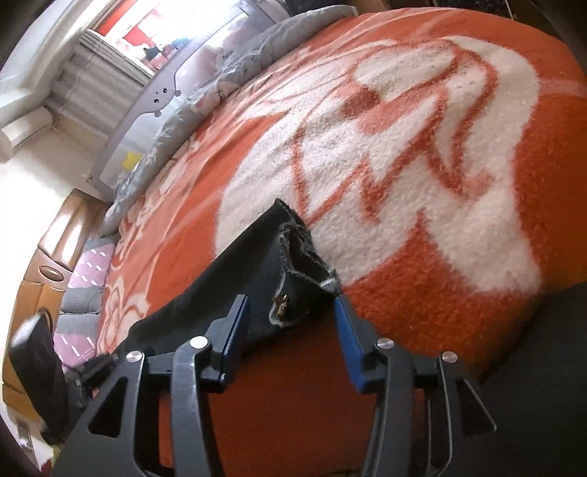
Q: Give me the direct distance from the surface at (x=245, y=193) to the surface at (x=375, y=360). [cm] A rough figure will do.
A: Around 28 centimeters.
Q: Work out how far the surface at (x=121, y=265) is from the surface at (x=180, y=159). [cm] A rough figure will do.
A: Around 51 centimeters.
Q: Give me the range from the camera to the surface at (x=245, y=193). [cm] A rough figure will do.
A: Around 31 centimeters.
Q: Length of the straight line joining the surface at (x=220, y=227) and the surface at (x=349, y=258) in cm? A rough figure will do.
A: Around 21 centimeters.
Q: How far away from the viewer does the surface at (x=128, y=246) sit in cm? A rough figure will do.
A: Around 79 centimeters.
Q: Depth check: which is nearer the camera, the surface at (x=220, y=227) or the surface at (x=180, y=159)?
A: The surface at (x=220, y=227).
